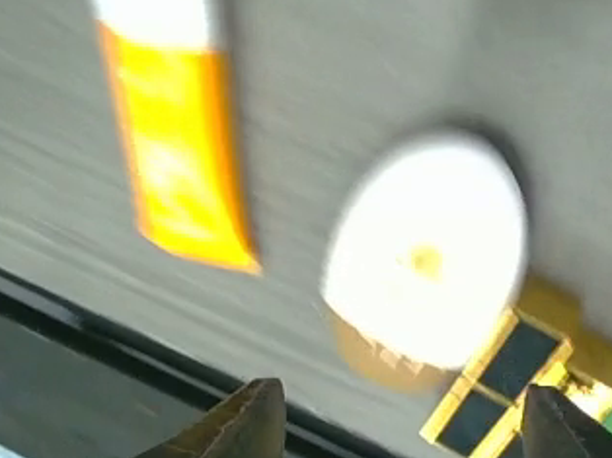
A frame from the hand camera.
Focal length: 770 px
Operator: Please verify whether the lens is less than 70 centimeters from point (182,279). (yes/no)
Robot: Yes
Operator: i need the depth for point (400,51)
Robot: 24.0 centimeters
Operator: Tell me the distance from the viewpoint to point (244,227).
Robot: 29.4 centimeters
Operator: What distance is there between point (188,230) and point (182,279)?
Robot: 3.8 centimeters
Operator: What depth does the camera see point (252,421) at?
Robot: 12.0 centimeters
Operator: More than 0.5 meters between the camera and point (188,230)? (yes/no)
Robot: No
